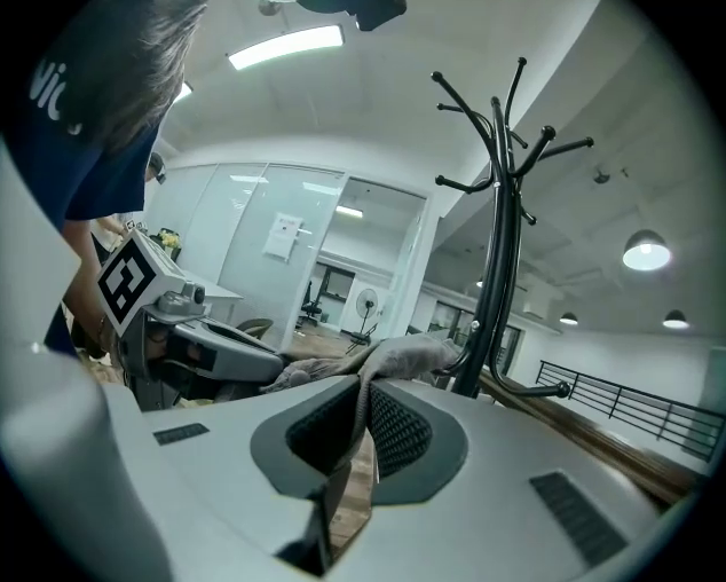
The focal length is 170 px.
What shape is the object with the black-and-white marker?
It is shaped like a cube.
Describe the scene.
This is a fisheye view of a bright indoor room with white walls, glass partitions and ceiling lights. A gripper fills the foreground, with a black coat stand behind it and a person in a dark blue shirt on the left. A standing fan is visible beyond the glass partition.
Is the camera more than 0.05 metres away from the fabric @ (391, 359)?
yes
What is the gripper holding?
It has a piece of grey fabric between its jaws.
